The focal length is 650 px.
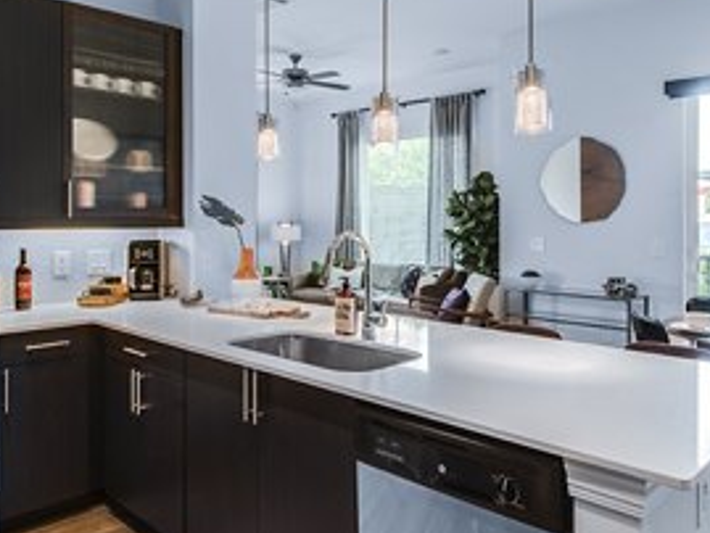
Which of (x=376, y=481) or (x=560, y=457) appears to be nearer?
(x=560, y=457)

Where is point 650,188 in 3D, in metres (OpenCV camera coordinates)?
(2.34, -0.63, 5.14)

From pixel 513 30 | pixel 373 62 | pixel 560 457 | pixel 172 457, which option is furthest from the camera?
pixel 373 62

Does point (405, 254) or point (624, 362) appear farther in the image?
point (405, 254)

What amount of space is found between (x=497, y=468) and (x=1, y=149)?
2.68 m

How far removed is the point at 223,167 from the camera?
145 inches

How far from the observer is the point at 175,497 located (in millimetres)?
2579

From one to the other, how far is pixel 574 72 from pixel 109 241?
4068 mm

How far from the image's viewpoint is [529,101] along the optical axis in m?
2.16

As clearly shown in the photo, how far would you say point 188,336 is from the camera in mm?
2554

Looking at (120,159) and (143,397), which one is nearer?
(143,397)

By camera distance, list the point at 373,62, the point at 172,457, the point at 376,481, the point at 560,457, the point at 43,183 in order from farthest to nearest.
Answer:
the point at 373,62 > the point at 43,183 > the point at 172,457 > the point at 376,481 > the point at 560,457

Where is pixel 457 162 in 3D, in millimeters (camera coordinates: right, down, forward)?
(1164, -1198, 7315)

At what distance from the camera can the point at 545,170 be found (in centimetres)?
576

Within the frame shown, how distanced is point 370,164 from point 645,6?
4.02 m

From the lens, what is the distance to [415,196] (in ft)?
26.1

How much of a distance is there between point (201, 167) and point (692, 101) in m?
3.79

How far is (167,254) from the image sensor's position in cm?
375

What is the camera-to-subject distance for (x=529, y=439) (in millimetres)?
1400

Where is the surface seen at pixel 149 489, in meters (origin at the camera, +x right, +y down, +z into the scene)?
(-0.86, 0.92, 2.73)

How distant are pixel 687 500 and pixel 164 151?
118 inches

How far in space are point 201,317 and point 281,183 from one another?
626 centimetres

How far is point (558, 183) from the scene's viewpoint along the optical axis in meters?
5.68
